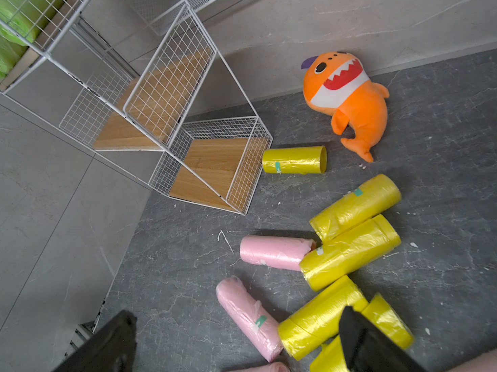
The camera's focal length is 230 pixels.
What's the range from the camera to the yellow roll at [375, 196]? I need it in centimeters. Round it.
About 35cm.
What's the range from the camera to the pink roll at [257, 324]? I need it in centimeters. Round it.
About 36cm.
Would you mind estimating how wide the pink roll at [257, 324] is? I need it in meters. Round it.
About 0.05m.
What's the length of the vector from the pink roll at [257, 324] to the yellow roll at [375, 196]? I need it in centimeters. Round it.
About 26cm.
